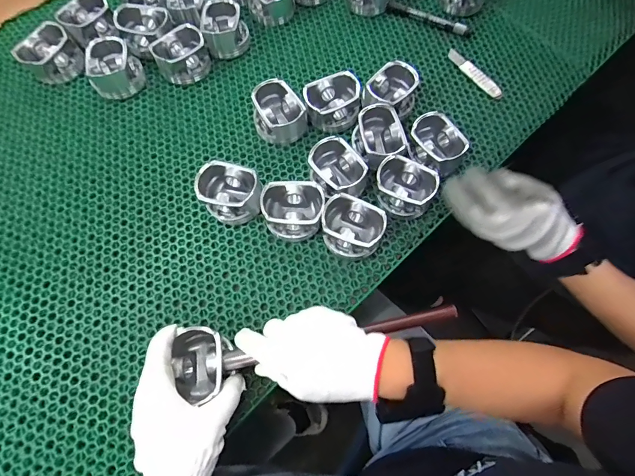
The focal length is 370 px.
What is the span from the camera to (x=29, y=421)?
0.417m

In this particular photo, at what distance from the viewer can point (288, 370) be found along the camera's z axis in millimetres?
377

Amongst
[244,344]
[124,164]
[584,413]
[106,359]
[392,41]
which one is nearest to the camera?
[584,413]

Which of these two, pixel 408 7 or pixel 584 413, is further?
pixel 408 7

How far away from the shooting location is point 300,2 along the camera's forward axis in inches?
24.08

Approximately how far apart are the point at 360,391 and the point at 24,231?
469mm

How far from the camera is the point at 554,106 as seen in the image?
1.716 feet

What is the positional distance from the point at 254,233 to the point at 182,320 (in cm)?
13.3

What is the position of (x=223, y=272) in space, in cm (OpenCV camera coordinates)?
(-11.5, 4.2, 46.6)

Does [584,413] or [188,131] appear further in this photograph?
[188,131]

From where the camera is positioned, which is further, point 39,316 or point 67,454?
point 39,316

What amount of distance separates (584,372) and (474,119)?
357mm

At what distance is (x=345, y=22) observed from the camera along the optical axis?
1.965 feet

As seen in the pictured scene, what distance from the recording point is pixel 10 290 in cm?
46.9

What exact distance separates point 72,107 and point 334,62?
15.67 inches

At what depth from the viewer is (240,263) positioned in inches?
18.46

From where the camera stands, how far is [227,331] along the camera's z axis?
0.443 meters

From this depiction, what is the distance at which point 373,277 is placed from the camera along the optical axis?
0.456m

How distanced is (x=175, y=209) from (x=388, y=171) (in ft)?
0.939

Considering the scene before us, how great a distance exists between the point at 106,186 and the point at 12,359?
0.227 m

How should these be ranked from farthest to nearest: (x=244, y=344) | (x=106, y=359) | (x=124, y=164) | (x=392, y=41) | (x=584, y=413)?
(x=392, y=41)
(x=124, y=164)
(x=106, y=359)
(x=244, y=344)
(x=584, y=413)

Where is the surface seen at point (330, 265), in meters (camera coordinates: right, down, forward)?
(0.017, 0.033, 0.464)

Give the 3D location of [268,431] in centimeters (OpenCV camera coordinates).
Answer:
(-10.8, 43.1, 84.4)
